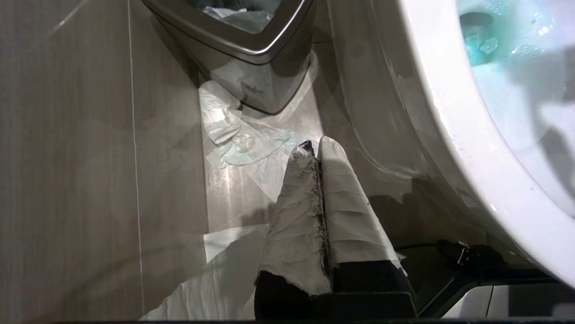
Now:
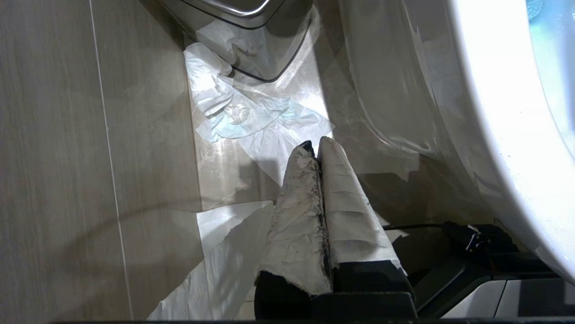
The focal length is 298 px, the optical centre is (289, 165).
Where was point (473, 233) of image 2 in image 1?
[463, 247]
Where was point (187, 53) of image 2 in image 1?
[201, 90]
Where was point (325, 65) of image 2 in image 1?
[323, 101]
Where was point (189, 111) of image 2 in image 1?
[200, 140]
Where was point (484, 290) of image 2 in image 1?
[473, 295]
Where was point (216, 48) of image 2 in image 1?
[227, 86]
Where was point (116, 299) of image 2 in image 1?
[132, 297]
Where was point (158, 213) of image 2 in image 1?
[171, 227]
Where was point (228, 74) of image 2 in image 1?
[237, 107]
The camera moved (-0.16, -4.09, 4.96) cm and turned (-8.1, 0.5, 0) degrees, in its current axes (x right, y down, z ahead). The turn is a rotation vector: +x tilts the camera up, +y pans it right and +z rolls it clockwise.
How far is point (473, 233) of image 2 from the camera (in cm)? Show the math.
Same point in image 1: (463, 247)
Lens distortion: small
Corrected for the turn = (463, 247) rotated by (8.1, -0.5, 0) degrees = (455, 203)
Disparity in y = 203 - 233 = -30 px
Pixels from centre = 203 - 165 = 38 px
Depth = (focal length × move down - pixels from centre × move ahead) / disparity = (298 × (-4.09) - 38 × 4.96) / (-30) = (-1218.82 - 188.48) / (-30) = -1407.3 / (-30) = 46.9 cm
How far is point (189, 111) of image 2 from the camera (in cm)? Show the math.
Same point in image 1: (200, 140)
Lens distortion: small
Corrected for the turn = (200, 140) rotated by (8.1, -0.5, 0) degrees = (195, 97)
Disparity in y = 97 - 111 = -14 px
Pixels from centre = 97 - 165 = -68 px
Depth = (focal length × move down - pixels from centre × move ahead) / disparity = (298 × (-4.09) - (-68) × 4.96) / (-14) = (-1218.82 - (-337.28)) / (-14) = -881.54 / (-14) = 63.0 cm
